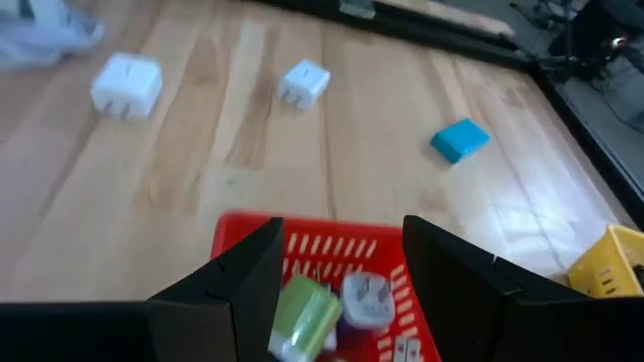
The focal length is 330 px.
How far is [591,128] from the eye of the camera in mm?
438

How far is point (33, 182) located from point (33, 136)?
0.139ft

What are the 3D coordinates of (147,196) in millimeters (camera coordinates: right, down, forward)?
(-121, 13, 229)

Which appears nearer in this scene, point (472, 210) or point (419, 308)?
point (419, 308)

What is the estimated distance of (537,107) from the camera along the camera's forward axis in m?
0.466

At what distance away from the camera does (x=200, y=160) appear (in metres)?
0.259

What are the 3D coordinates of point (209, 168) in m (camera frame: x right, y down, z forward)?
(-0.087, -0.007, 0.257)

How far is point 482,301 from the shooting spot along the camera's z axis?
0.209 feet

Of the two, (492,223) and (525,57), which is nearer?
(492,223)

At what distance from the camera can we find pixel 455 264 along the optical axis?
0.073 meters

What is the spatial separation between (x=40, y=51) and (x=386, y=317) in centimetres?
32.4

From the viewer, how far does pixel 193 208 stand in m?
0.233

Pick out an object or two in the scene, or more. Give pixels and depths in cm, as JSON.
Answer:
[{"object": "white plug", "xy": [367, 300], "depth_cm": 18.1}]

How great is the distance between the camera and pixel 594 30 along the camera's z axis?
8.472 ft

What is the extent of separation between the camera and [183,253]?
21.1 centimetres

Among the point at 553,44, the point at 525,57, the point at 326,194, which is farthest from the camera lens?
the point at 553,44

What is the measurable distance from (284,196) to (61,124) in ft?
0.579

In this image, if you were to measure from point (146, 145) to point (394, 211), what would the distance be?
20.7 cm
